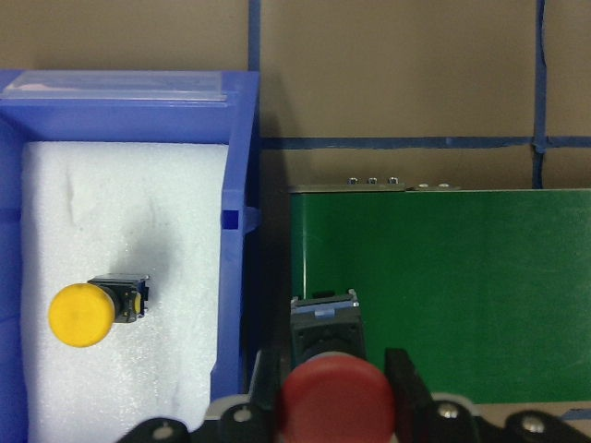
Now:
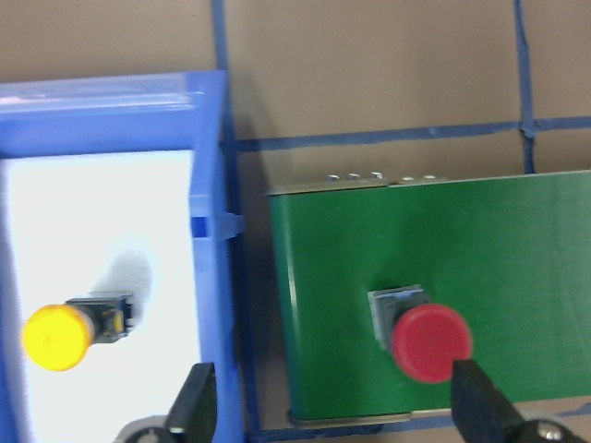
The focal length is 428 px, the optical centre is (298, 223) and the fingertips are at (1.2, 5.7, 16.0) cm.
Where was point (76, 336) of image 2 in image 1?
[101, 315]
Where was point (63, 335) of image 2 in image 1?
[88, 313]
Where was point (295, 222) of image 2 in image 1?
[313, 220]
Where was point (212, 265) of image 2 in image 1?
[238, 255]
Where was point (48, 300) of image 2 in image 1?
[71, 279]
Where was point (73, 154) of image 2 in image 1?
[105, 141]
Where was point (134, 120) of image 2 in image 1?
[170, 113]
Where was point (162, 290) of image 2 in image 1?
[179, 275]
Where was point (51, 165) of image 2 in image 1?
[82, 150]
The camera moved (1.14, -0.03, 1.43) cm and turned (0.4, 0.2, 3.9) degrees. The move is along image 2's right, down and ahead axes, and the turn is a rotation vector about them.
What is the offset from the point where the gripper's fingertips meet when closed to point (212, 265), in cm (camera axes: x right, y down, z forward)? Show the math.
In image 1: (238, 255)
Lens distortion: small
Without the rotation = (238, 255) rotated by (-0.4, -0.2, -3.9) degrees = (239, 262)
Shift in x = 239 - 212 = 27 px
Pixels from centre = 239 - 298 = -59 px
Depth = (focal length × move right - pixels from centre × move ahead) / shift = (428 × 1.14 - (-59) × 1.43) / 27 = (487.92 - (-84.37)) / 27 = 572.29 / 27 = 21.2 cm
Right of the camera = (x - centre x) × depth / focal length = (212 - 298) × 21.2 / 428 = -4.3 cm
Down from the camera = (y - centre y) × depth / focal length = (265 - 223) × 21.2 / 428 = 2.1 cm
Offset = (right, down, depth) - fingertips = (-4.3, 2.1, 21.2) - (1.2, 5.7, 16.0) = (-5.5, -3.6, 5.2) cm
Would the fingertips close on that exact spot? no
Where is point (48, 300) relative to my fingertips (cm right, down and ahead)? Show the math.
In image 1: (71, 279)
Lens distortion: small
Without the rotation = (71, 279) rotated by (-0.4, -0.2, -3.9) degrees = (73, 298)
Shift in x = 73 - 48 = 25 px
Pixels from centre = 73 - 298 = -225 px
Depth = (focal length × move right - pixels from centre × move ahead) / shift = (428 × 1.14 - (-225) × 1.43) / 25 = (487.92 - (-321.75)) / 25 = 809.67 / 25 = 32.4 cm
Right of the camera = (x - centre x) × depth / focal length = (48 - 298) × 32.4 / 428 = -18.9 cm
Down from the camera = (y - centre y) × depth / focal length = (300 - 223) × 32.4 / 428 = 5.8 cm
Offset = (right, down, depth) - fingertips = (-18.9, 5.8, 32.4) - (1.2, 5.7, 16.0) = (-20.1, 0.1, 16.4) cm
Would the fingertips close on that exact spot? no
